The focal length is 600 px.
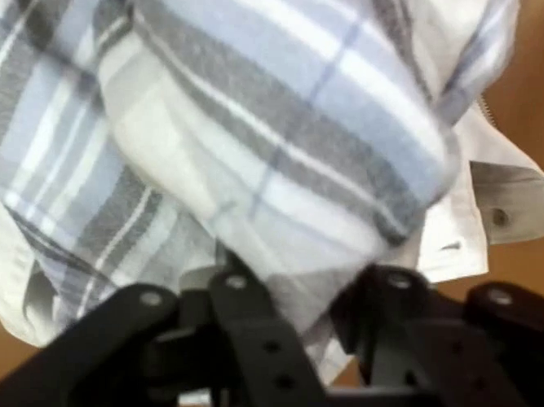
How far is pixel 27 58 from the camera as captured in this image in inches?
5.64

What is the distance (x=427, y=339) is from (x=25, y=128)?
0.354 ft

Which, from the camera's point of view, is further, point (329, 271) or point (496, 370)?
point (329, 271)

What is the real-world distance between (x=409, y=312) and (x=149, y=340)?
0.052 meters

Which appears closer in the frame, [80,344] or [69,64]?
[80,344]

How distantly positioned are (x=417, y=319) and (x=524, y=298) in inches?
1.05

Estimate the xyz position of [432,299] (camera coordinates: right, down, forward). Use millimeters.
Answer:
(33, 20, 130)

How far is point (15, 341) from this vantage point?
366 mm

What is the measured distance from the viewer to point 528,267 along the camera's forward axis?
43.4 centimetres

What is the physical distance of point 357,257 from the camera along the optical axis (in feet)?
0.452

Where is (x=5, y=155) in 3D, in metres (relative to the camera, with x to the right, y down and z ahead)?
(-0.070, -0.013, 0.150)

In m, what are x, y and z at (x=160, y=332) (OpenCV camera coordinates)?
(-0.022, 0.026, 0.116)

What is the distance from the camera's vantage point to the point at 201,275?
0.442ft

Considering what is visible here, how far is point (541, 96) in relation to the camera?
40.7 centimetres

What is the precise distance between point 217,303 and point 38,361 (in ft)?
0.124

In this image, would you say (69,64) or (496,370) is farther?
(69,64)

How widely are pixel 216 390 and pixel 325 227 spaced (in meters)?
0.043

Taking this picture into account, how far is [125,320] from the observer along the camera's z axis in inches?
4.36

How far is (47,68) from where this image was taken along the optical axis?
0.475ft

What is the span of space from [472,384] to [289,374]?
0.027m

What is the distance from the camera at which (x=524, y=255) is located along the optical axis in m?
0.431
